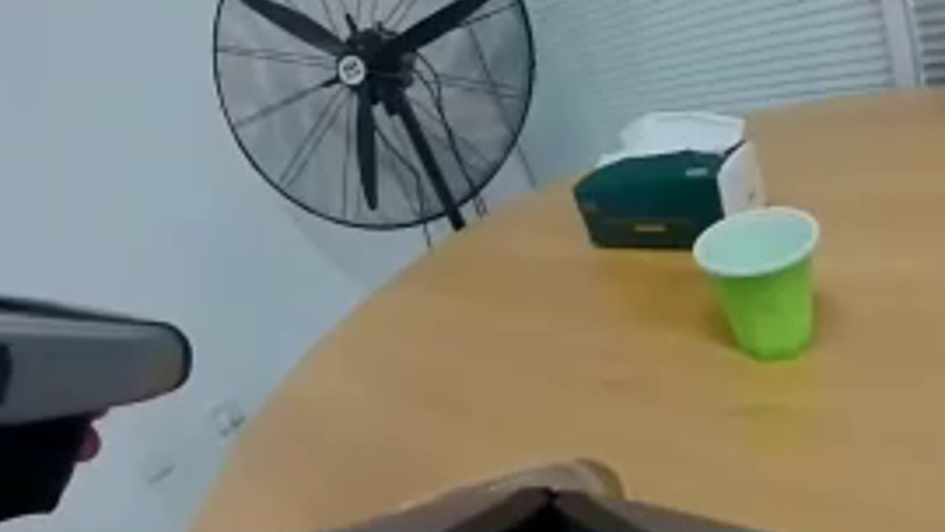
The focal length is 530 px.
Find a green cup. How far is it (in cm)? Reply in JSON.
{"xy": [757, 285], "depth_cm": 28.1}
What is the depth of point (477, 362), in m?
0.43
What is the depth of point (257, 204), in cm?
132.4
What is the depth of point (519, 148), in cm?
153.1
